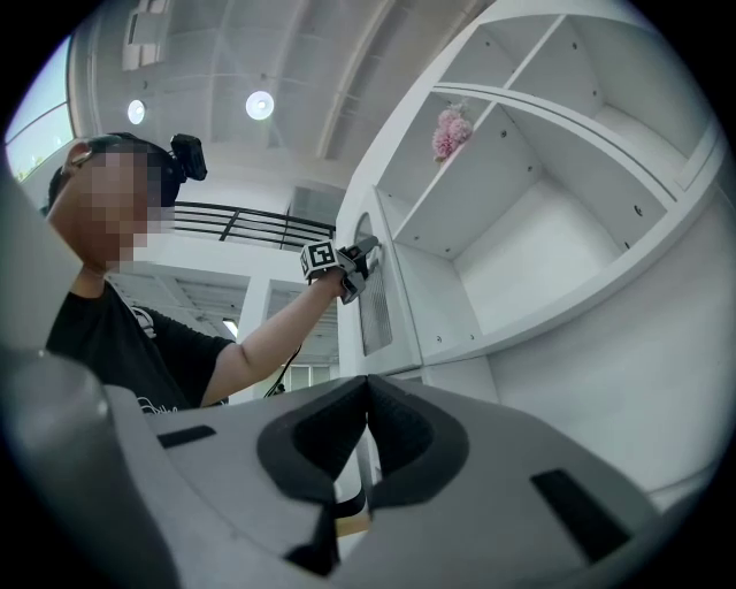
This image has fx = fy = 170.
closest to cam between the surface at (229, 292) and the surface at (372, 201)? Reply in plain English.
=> In this photo, of the surface at (229, 292) and the surface at (372, 201), the one closer to the camera is the surface at (372, 201).
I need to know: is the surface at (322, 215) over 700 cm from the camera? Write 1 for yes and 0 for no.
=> 0
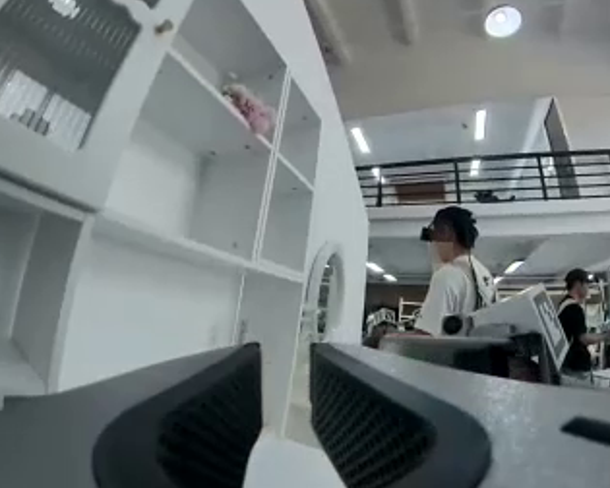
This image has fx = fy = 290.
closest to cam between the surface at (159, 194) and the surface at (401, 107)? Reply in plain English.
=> In this photo, of the surface at (159, 194) and the surface at (401, 107), the one closer to the camera is the surface at (159, 194).
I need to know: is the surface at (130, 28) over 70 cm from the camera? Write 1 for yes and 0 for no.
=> 0
